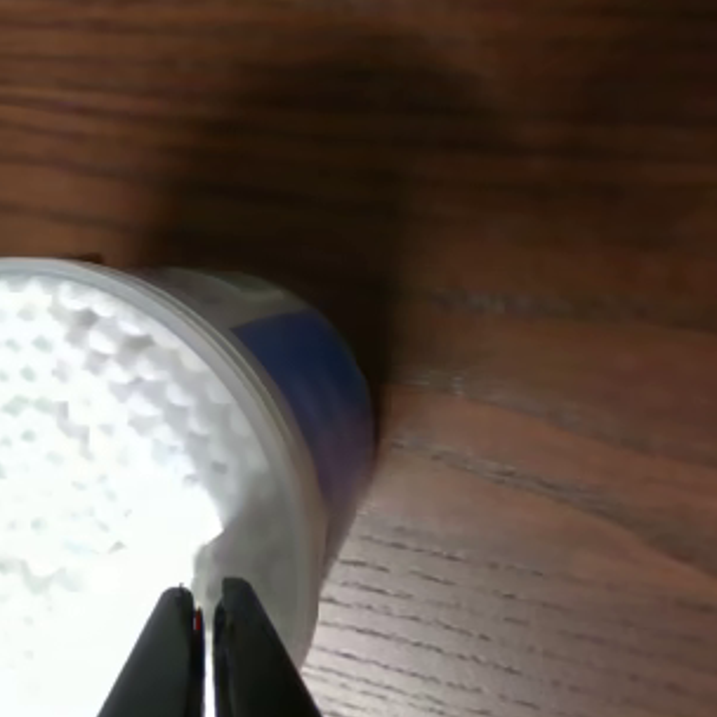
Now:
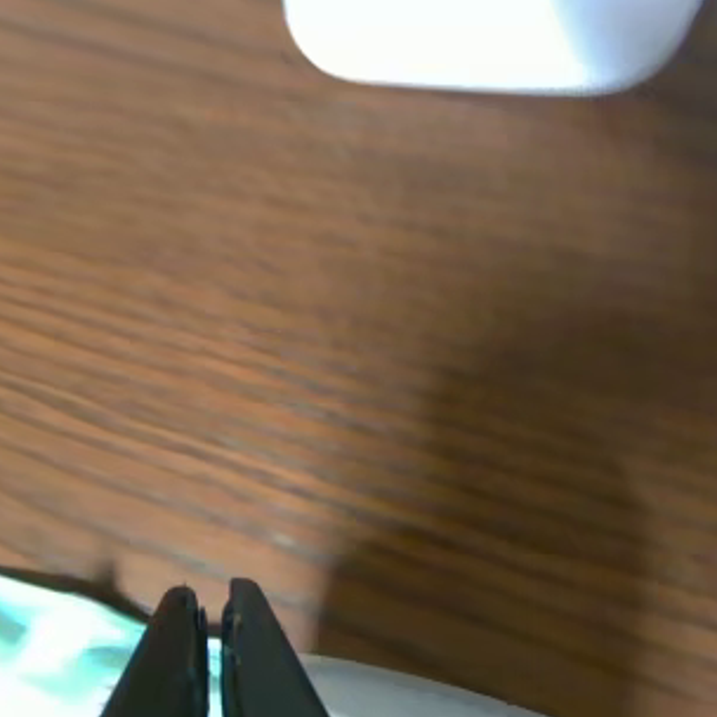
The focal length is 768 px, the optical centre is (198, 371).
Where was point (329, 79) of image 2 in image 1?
out of view
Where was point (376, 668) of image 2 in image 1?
[177, 263]
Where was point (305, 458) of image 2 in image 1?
[86, 75]
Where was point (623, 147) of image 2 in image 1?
out of view
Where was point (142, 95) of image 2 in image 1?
out of view
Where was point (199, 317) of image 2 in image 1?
out of view
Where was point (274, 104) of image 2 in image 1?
out of view
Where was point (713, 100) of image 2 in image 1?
out of view
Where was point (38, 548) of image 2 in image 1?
out of view
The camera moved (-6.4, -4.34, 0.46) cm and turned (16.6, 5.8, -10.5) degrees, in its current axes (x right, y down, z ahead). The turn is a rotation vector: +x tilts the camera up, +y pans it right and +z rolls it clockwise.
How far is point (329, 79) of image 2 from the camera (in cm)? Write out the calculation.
Match in image 1: out of view, so can't triangulate
Estimated depth ≈ 20.9 cm
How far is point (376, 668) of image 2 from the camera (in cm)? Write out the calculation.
Match in image 1: (177, 263)
Lens distortion: small
Corrected for the turn = (177, 263) rotated by (-16.6, -5.8, 10.5) degrees = (98, 477)
Parallax in x = 98 - 376 = -278 px
Pixels from centre = 98 - 198 = -100 px
Depth = (focal length * move right - pixels from centre * move ahead) / parallax = (768 * (-6.4) - (-100) * 0.46) / (-278) = (-4915.2 - (-46)) / (-278) = -4869.2 / (-278) = 17.5 cm
